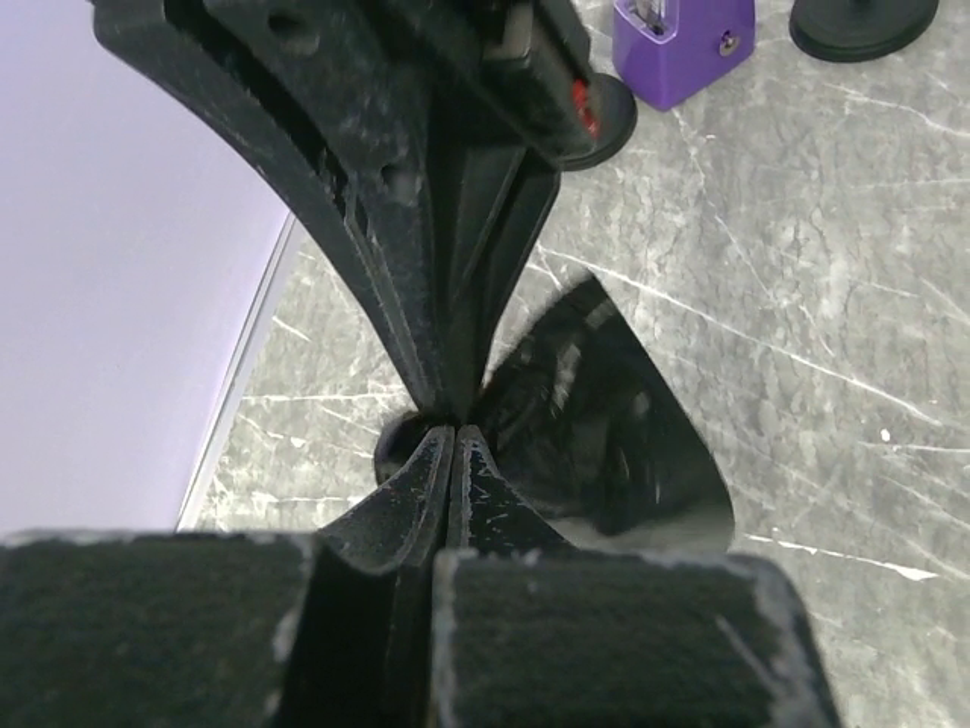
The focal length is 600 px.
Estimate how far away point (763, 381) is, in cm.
43.8
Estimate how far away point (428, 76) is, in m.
0.111
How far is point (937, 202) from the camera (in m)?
0.437
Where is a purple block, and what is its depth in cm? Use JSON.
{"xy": [672, 56], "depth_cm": 50.8}
